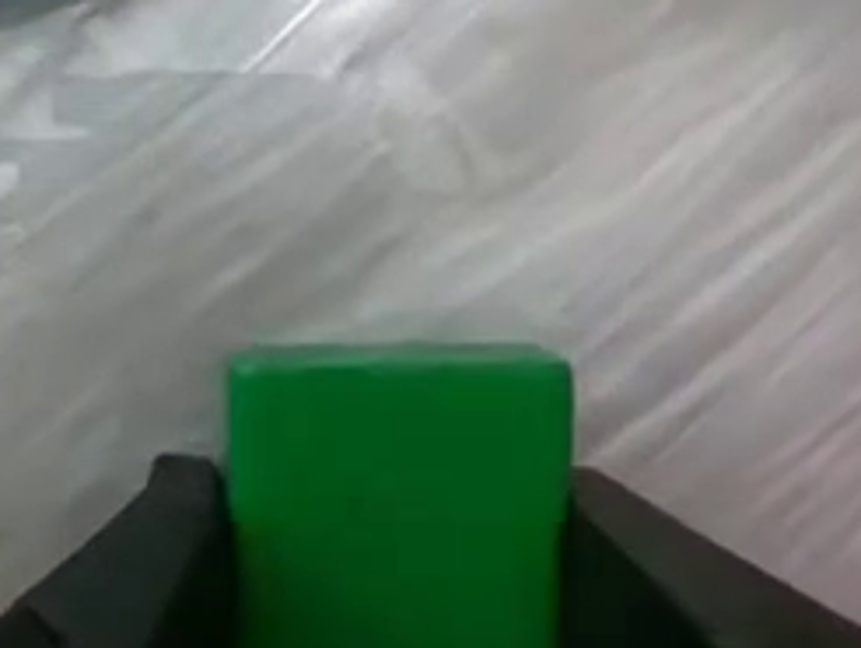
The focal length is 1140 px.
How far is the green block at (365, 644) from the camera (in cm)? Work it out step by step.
True span ≈ 2.6 cm
Opposite edges: (239, 644), (554, 644)
Span in the image = 554 - 239 = 315 px
Depth = focal length × true span / span in the image = 1140 × 2.6 / 315 = 9.4 cm
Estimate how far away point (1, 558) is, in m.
0.108
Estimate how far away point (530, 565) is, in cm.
9.3
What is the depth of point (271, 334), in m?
0.108
